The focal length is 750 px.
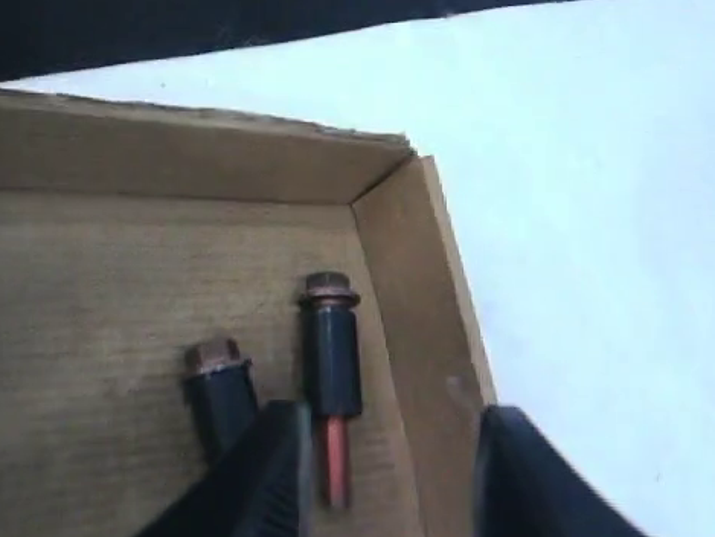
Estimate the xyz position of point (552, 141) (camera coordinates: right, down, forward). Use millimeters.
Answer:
(89, -58, 340)

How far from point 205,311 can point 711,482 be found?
22.0cm

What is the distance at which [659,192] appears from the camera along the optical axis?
1.172 feet

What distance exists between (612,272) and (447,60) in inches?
4.65

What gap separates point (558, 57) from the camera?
0.36 meters

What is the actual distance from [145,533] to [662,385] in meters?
0.28

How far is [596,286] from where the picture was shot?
32.1cm

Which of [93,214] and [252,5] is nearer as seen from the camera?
[93,214]

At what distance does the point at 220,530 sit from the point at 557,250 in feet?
0.86

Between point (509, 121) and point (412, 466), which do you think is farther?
point (509, 121)

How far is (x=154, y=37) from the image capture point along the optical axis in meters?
0.27

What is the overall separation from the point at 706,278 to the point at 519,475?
29.4 centimetres

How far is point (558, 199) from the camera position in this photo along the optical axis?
329mm

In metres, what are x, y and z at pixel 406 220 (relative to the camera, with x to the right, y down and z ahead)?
(0.016, -0.016, 0.252)

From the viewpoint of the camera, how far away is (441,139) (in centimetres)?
31.3

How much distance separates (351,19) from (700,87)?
0.21 m

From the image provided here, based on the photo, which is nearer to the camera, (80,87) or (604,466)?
(80,87)

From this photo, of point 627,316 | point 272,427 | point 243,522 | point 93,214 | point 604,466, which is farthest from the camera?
point 627,316

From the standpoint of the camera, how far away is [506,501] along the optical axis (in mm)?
100

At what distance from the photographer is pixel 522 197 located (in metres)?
0.32

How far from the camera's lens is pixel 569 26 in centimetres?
37.3

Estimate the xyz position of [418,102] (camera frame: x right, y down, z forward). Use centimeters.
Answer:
(2.6, -7.0, 31.4)

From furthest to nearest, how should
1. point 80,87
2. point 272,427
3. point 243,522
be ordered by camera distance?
point 80,87, point 272,427, point 243,522
